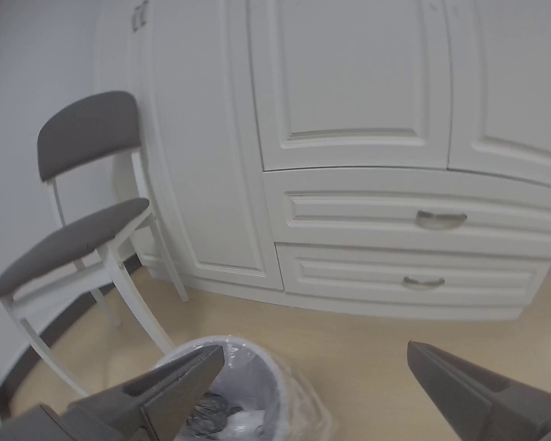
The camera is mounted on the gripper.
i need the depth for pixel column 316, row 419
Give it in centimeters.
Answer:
Maybe 16.4 cm.
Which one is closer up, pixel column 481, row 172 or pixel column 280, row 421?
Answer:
Pixel column 280, row 421 is in front.
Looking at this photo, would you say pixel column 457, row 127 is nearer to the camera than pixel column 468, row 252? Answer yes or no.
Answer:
yes
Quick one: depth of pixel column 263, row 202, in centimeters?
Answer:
Looks like 50.8 cm.
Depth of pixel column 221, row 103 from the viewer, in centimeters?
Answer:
45.3 cm.
